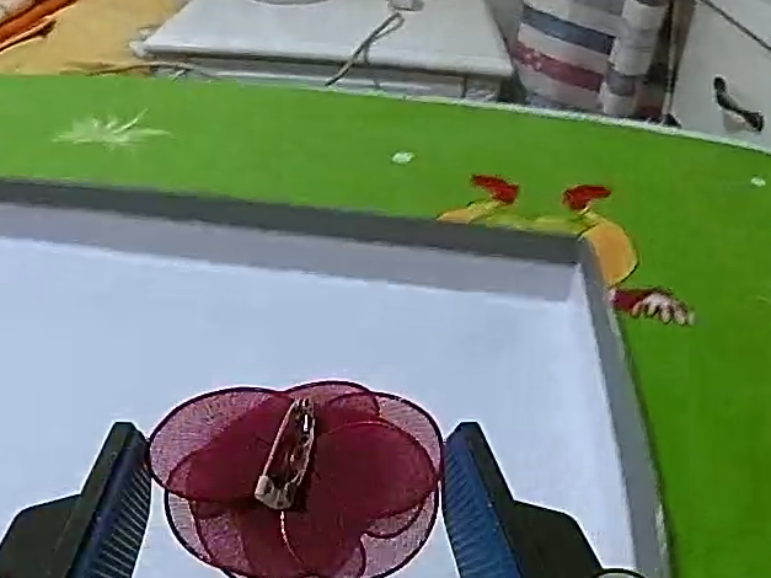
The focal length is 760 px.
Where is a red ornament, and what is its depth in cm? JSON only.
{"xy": [305, 492], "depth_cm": 11.1}
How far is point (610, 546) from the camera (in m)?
0.187
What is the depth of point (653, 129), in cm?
44.1
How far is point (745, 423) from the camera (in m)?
0.233
